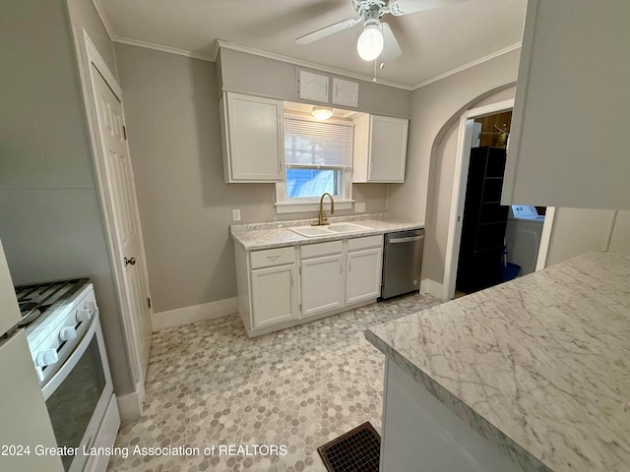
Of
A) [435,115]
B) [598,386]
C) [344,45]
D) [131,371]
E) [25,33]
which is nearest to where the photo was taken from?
[598,386]

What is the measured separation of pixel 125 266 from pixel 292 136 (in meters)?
2.00

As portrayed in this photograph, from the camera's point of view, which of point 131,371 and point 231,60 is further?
point 231,60

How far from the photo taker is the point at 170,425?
1476 mm

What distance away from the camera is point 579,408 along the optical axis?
0.50m

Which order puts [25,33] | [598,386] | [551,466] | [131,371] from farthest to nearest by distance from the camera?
[131,371] → [25,33] → [598,386] → [551,466]

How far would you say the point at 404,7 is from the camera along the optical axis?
1.34m

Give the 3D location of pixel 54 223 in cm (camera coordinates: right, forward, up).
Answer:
(-125, 121, 6)

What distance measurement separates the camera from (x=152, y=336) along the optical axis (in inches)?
90.4

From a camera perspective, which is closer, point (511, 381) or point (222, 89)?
point (511, 381)

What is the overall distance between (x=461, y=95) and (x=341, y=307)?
2.49 metres

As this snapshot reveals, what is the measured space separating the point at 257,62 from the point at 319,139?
99 cm

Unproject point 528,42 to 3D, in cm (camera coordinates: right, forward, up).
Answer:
(43, 51, 39)

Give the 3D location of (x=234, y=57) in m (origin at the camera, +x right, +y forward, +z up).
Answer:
(-0.67, 2.09, 1.49)

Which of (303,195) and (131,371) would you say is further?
(303,195)

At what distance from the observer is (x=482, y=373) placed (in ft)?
1.97

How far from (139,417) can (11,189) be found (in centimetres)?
141

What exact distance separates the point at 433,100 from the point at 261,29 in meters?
1.95

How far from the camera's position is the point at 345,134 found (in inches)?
119

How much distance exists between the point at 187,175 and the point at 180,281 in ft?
3.39

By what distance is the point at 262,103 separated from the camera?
224 centimetres

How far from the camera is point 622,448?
0.42 m

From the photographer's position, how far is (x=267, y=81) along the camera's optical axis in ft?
7.34
